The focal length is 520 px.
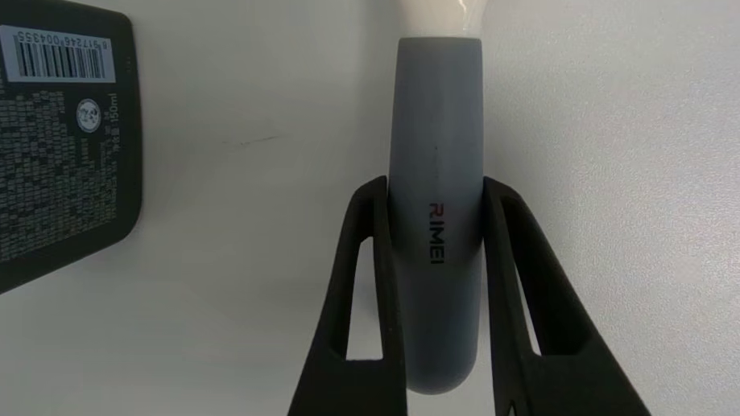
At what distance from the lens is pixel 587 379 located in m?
0.070

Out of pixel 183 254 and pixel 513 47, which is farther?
pixel 183 254

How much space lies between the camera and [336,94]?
0.142 m

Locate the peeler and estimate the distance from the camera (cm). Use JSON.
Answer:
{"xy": [434, 108], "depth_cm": 10.7}

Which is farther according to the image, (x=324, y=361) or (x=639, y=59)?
(x=639, y=59)

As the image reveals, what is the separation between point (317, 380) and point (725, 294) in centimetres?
11.9

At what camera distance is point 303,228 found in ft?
0.501

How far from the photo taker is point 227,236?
6.22 inches

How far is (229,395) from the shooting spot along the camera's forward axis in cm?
17.1

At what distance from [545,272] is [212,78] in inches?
4.14

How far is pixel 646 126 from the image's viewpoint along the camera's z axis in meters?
0.128

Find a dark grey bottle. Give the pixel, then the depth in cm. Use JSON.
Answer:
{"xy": [14, 165], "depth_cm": 11.0}

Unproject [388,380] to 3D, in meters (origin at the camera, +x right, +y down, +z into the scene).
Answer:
(0.003, 0.024, 0.072)

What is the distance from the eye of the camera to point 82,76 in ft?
0.417

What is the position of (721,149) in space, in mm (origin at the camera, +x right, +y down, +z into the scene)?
(89, -15, 126)

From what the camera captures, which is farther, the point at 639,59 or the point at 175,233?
the point at 175,233

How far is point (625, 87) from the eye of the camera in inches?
5.00

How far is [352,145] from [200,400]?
100 mm

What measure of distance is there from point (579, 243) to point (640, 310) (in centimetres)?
2.6
